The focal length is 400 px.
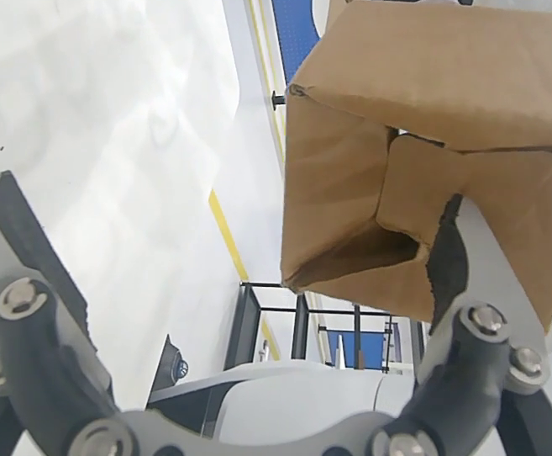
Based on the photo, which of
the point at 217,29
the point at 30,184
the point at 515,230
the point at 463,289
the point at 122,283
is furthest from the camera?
the point at 217,29

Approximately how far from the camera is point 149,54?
0.343m

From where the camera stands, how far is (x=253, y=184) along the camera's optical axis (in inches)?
115.79

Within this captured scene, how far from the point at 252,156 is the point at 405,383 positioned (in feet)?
8.419

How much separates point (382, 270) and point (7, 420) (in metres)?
0.112

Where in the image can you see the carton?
(466, 84)

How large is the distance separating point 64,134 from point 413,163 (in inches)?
8.69

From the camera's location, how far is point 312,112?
113 mm

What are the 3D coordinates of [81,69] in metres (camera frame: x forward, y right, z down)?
(0.255, -0.131, -0.106)

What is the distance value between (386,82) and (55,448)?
10.7cm

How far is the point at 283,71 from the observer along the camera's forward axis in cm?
337.4

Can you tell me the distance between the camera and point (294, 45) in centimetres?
309.9

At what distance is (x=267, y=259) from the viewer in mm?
3370

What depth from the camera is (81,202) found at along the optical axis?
0.866ft

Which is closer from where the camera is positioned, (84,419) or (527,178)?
(84,419)

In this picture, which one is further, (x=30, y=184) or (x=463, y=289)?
(x=30, y=184)

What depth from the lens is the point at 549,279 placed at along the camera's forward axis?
0.396 ft

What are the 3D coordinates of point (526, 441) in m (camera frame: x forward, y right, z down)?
(0.075, 0.045, 0.038)
